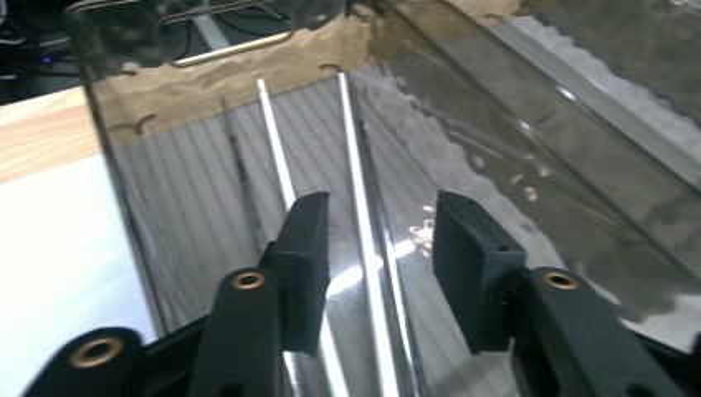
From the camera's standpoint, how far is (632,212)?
15.9cm

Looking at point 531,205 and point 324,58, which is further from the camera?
point 324,58

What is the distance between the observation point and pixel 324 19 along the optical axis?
0.799 feet

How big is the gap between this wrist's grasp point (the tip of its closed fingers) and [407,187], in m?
0.11

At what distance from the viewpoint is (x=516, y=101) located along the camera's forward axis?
189 millimetres

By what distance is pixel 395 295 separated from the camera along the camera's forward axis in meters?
0.18

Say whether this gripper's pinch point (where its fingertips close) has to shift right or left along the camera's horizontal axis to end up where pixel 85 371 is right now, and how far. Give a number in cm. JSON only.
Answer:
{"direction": "left", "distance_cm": 4.8}

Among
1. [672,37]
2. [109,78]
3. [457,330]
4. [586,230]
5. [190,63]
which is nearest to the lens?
[586,230]

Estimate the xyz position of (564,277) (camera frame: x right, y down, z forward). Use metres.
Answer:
(0.041, 0.015, 0.069)

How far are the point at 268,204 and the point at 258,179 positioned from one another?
19mm

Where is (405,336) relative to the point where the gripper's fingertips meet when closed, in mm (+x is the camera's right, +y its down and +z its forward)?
(17, 58, 58)

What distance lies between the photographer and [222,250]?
0.618 ft

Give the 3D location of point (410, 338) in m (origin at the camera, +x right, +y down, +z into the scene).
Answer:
(0.029, 0.066, 0.171)

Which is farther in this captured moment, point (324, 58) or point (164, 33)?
point (324, 58)

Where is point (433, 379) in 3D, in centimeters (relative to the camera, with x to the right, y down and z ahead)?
(3.8, 8.2, 16.2)

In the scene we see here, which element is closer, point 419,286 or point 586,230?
point 586,230

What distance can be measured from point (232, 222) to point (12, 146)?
6.03 inches

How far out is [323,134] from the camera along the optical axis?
0.779 feet

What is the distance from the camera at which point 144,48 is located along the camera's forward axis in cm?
20.2

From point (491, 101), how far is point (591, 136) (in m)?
0.05

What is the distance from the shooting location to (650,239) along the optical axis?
4.89 inches

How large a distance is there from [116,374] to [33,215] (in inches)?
7.74

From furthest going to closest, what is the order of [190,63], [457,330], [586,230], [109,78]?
1. [190,63]
2. [109,78]
3. [457,330]
4. [586,230]

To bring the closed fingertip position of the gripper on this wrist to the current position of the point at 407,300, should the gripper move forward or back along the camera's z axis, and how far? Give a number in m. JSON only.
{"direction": "forward", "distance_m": 0.068}

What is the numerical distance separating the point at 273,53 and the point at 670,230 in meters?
0.24

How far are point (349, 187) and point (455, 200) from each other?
12.4 cm

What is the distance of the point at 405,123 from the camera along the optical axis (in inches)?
8.98
